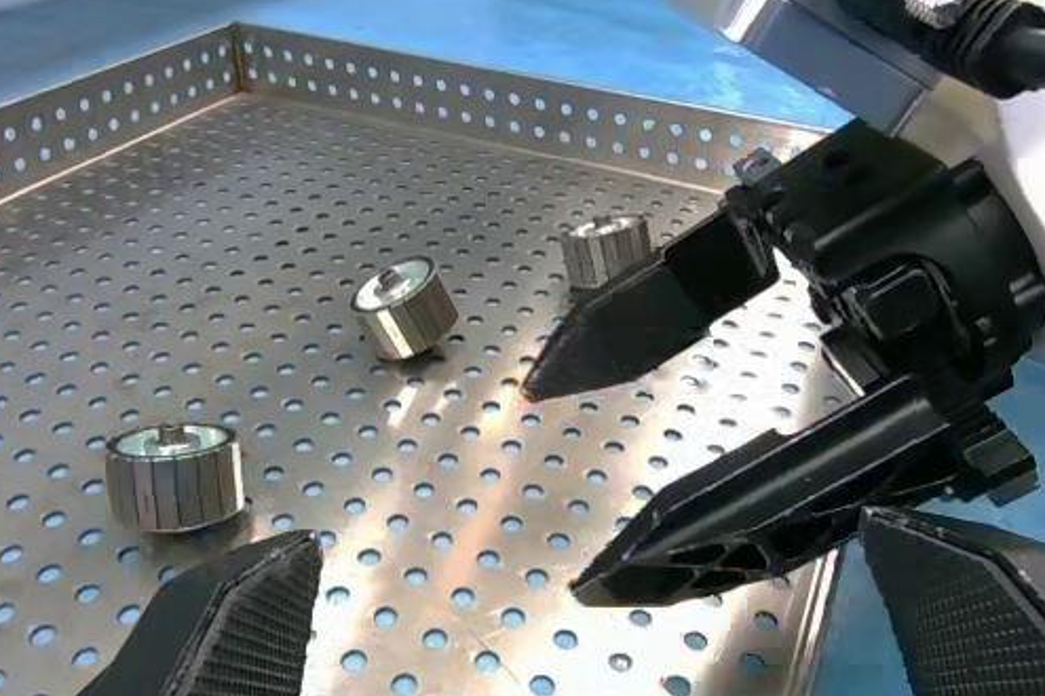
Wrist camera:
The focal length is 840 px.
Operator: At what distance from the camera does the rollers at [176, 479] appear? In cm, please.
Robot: about 22.4 cm
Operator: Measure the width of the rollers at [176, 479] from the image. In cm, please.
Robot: about 3.6 cm
